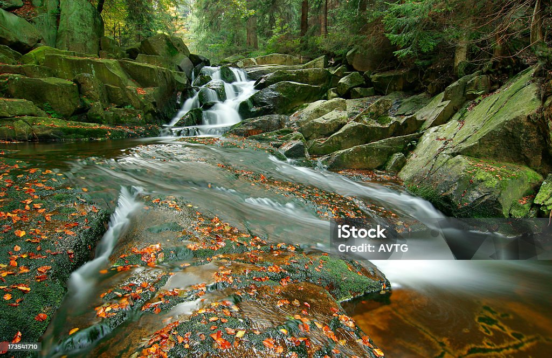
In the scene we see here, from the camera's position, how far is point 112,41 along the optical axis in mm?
14914

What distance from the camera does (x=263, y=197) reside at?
19.4 feet

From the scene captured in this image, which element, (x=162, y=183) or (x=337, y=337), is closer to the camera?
(x=337, y=337)

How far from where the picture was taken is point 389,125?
9.73m

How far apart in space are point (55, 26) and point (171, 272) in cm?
1743

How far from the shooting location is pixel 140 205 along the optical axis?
4.40 m

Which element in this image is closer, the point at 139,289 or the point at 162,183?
the point at 139,289

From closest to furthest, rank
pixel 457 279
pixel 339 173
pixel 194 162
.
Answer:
pixel 457 279
pixel 194 162
pixel 339 173

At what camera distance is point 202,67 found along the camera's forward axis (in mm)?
19156

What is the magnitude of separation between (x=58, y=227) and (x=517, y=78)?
35.4ft

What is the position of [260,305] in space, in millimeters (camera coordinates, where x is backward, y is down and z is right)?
(-2553, 1252, -151)

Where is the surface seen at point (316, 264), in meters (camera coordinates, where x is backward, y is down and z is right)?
(-3.67, 1.21, 0.58)

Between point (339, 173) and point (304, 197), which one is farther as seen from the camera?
point (339, 173)

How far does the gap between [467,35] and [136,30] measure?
67.5 ft

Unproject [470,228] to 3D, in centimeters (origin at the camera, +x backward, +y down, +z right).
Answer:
(-568, 108, 426)

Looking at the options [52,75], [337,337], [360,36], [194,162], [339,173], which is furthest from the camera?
[360,36]

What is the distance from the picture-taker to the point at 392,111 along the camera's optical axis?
11.4 meters

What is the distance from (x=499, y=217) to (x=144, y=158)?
8453mm

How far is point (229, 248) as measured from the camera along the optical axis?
3699 millimetres

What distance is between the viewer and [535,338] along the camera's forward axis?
307 cm

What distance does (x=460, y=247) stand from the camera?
5.55m

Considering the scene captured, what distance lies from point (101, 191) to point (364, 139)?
27.9 ft

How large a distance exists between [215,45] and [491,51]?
24144mm
